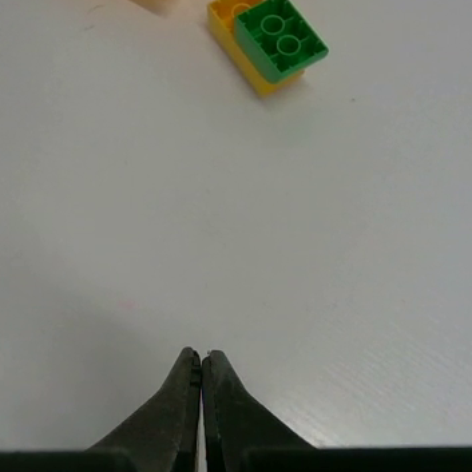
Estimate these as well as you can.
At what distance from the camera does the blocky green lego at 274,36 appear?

Approximately 28.7 cm

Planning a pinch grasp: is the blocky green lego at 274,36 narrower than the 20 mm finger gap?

No

